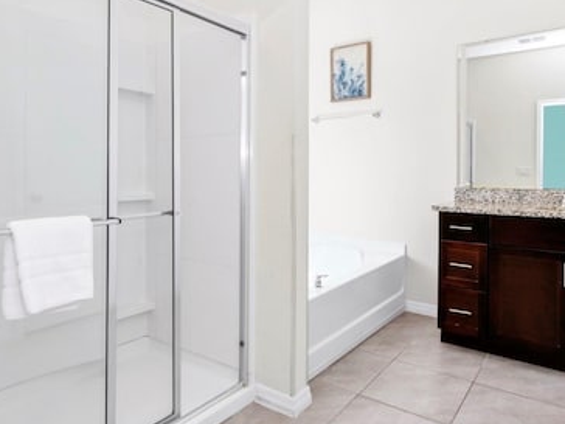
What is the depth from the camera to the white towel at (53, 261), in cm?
134.9
